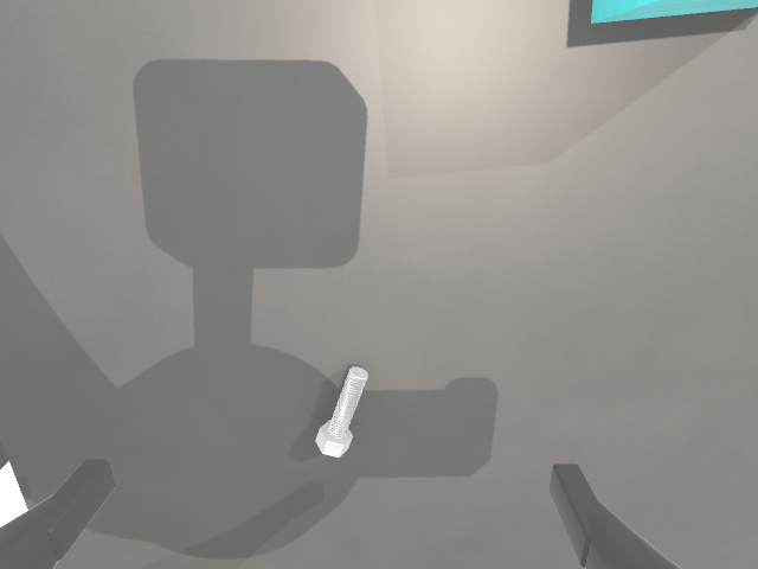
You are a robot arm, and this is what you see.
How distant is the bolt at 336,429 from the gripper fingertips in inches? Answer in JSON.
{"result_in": 1.5}
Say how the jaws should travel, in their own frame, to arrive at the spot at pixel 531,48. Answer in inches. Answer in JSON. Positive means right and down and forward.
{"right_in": 1.8, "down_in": -3.5, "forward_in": 1.6}
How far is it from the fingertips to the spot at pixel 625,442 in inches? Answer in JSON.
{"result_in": 4.3}
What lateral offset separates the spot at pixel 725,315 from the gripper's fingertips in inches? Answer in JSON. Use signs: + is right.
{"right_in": 4.4}
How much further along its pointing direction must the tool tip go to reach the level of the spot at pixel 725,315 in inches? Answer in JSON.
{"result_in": 1.8}
